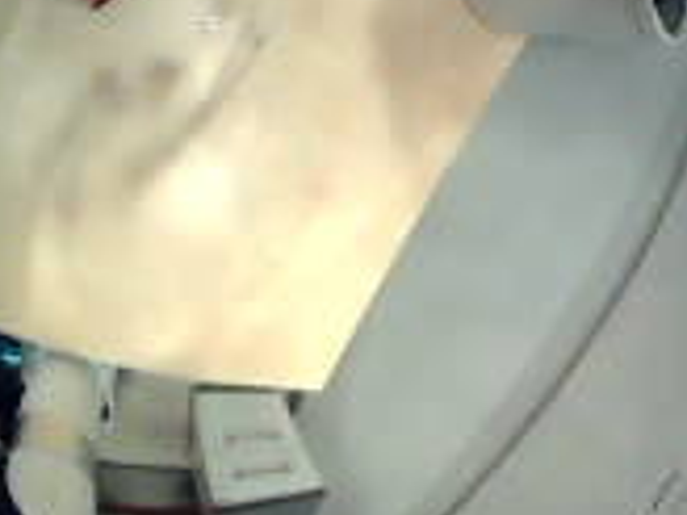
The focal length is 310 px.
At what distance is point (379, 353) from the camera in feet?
3.317

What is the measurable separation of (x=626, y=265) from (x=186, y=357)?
2.593 feet

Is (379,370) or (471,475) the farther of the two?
(379,370)

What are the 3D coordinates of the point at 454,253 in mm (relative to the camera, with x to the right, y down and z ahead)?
(318, -14, 871)

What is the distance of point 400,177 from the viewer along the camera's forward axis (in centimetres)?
36.1

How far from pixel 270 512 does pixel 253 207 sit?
1.055 meters

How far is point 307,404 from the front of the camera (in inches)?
50.33

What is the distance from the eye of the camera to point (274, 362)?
0.399m

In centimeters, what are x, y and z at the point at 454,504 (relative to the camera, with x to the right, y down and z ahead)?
(26.0, 66.2, 65.4)

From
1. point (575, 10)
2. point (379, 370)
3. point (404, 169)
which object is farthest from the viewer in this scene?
point (379, 370)

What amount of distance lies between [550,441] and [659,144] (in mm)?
743

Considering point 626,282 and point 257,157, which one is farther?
point 626,282

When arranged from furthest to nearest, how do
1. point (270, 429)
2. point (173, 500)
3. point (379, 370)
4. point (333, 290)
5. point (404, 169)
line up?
point (173, 500) → point (270, 429) → point (379, 370) → point (333, 290) → point (404, 169)

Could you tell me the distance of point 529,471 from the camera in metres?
0.530

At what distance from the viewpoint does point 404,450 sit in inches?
32.73

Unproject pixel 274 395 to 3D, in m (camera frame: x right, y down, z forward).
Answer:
(-0.313, 0.578, 1.288)

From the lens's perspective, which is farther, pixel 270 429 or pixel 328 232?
pixel 270 429

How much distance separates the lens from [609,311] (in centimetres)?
49.6

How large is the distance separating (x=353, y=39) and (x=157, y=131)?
0.196 m

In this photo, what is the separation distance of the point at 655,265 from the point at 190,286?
789 mm

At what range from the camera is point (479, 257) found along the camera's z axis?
0.799 meters

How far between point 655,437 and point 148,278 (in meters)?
0.837

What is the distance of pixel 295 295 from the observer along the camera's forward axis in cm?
37.2
